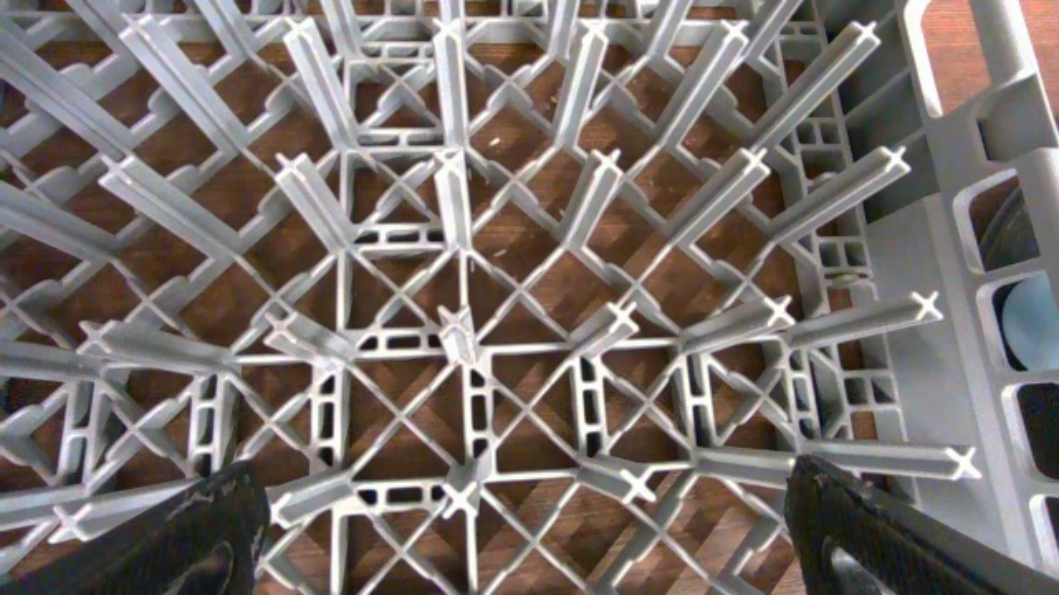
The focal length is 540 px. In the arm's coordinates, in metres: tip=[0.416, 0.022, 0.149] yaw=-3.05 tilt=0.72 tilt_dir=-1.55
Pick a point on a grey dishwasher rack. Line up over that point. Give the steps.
Grey dishwasher rack: pixel (454, 331)
Going straight down, the gripper lands at: (507, 460)
Offset right in the image ≈ -0.019 m
Offset up in the image ≈ 0.042 m
Image right, in the arm's axes = (cos(yaw), sin(yaw)) = (cos(-3.05), sin(-3.05)) = (-0.996, -0.091)
Image up, in the arm's axes = (-sin(yaw), cos(yaw)) = (0.091, -0.996)
Move = offset right × image right + offset up × image up = -0.019 × (-0.996, -0.091) + 0.042 × (0.091, -0.996) = (0.023, -0.040) m
New position = tip + move = (0.416, 0.022) + (0.023, -0.040) = (0.439, -0.018) m
Distance to move = √(0.023² + (-0.040)²) = 0.046 m
Lined up already (within 0.02 m)? 0.046 ≥ 0.02, so no
